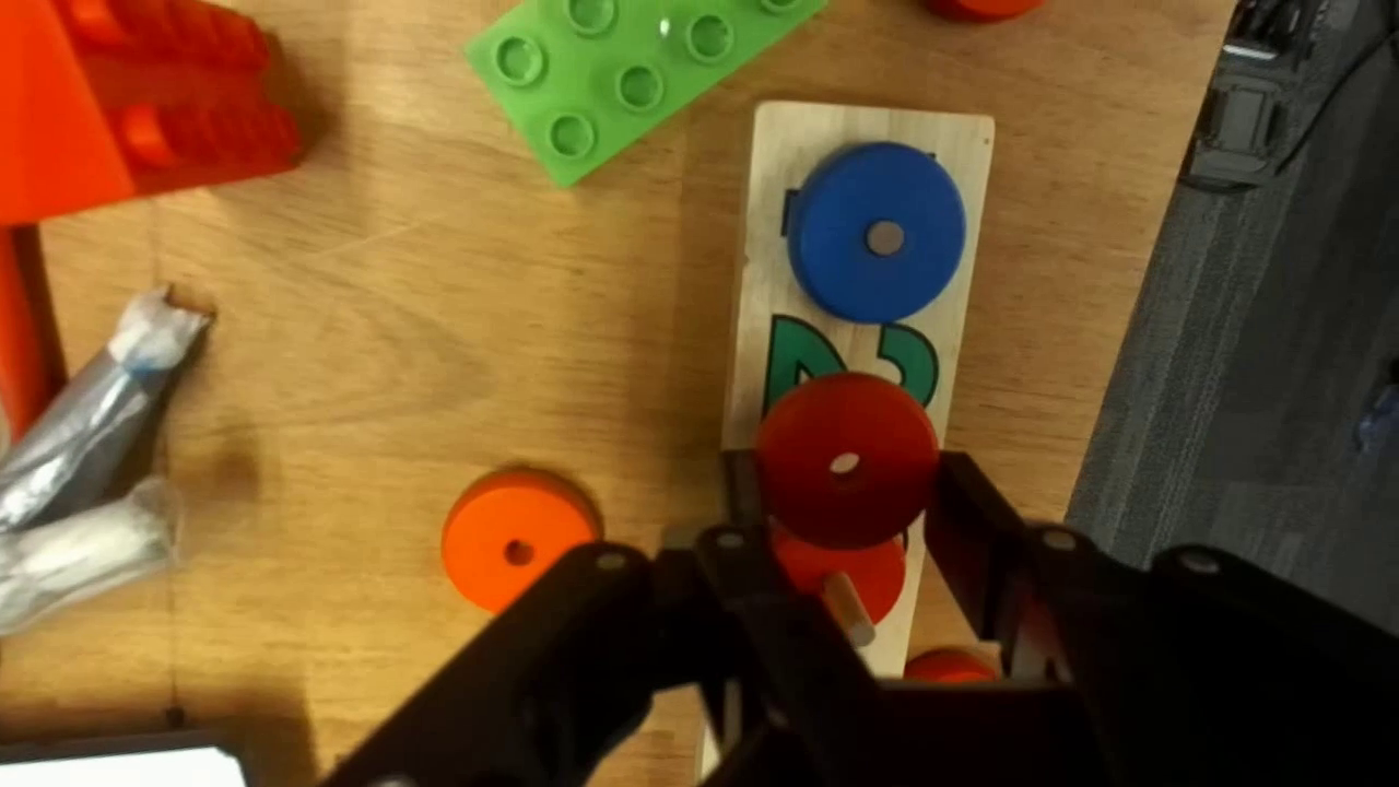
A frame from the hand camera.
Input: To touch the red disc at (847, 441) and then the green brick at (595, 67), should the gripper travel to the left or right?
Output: left
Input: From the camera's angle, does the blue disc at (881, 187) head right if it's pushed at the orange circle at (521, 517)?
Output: no
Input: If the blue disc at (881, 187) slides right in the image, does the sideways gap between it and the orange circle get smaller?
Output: no
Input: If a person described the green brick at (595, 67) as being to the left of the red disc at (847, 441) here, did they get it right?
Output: yes
